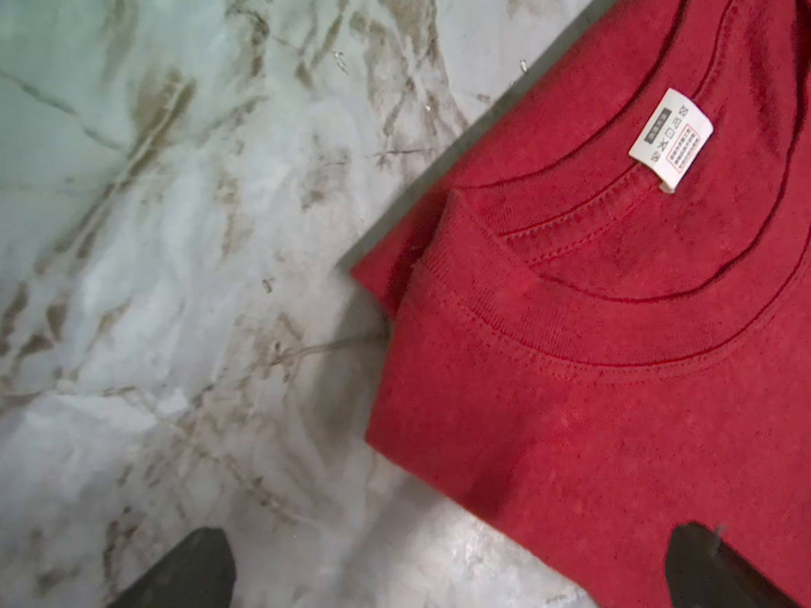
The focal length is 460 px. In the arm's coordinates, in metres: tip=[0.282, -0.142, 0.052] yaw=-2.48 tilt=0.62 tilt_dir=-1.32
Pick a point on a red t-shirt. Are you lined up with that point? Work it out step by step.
Red t-shirt: at (729, 325)
Spot straight below the gripper: (417, 483)
Gap right in the image ≈ 0.102 m
Gap up in the image ≈ 0.042 m
Image right, in the arm's axes = (cos(yaw), sin(yaw)) = (cos(-2.48), sin(-2.48)) = (-0.789, -0.614)
Image up, in the arm's axes = (-sin(yaw), cos(yaw)) = (0.614, -0.789)
Move = gap right × image right + gap up × image up = 0.102 × (-0.789, -0.614) + 0.042 × (0.614, -0.789) = (-0.055, -0.096) m
Target = tip + move = (0.282, -0.142) + (-0.055, -0.096) = (0.227, -0.238) m
Distance to move = √((-0.055)² + (-0.096)²) = 0.111 m
Lined up (within 0.02 m)? 0.111 ≥ 0.02, so no
